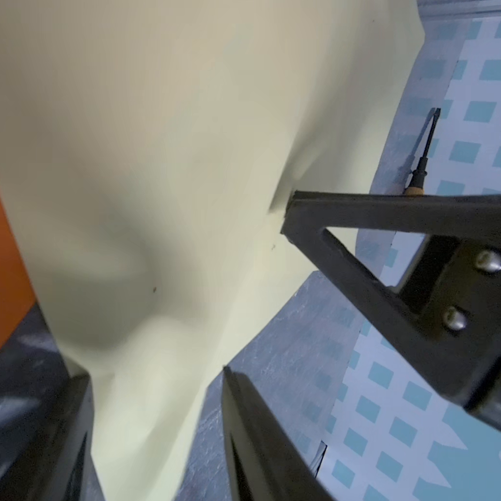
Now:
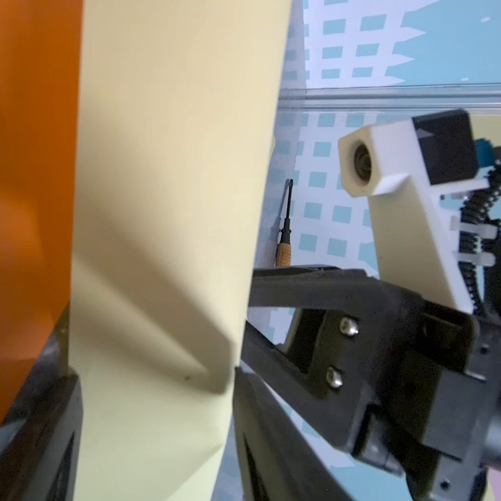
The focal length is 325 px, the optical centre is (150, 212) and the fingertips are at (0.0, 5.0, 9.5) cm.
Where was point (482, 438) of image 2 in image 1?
out of view
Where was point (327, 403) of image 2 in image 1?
[439, 346]
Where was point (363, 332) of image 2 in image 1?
out of view
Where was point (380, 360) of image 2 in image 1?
out of view
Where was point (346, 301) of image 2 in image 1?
[491, 228]
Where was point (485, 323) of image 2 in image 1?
out of view
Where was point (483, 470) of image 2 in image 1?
out of view
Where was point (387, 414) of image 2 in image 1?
out of view
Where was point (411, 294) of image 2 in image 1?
out of view
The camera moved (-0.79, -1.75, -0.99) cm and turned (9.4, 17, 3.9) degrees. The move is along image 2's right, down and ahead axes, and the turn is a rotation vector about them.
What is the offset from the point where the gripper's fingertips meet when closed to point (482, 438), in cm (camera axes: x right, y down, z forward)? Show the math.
In image 1: out of view, so can't triangulate
Estimated depth ≈ 11.9 cm
Right of the camera ≈ 12.2 cm
Down from the camera ≈ 7.8 cm
From the fingertips = (right, down, depth) − fingertips = (12.2, 7.8, 11.9) − (0.0, 5.0, 9.5) = (12.2, 2.8, 2.4) cm
Between the fingers? no
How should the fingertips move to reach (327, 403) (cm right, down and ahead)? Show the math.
In image 1: (439, 346)
Lens distortion: small, but non-square pixels can throw off triangulation
Estimated depth ≈ 13.7 cm
Right of the camera ≈ 7.5 cm
Down from the camera ≈ 7.6 cm
From the fingertips = (right, down, depth) − fingertips = (7.5, 7.6, 13.7) − (0.0, 5.0, 9.5) = (7.5, 2.6, 4.2) cm
Between the fingers? no
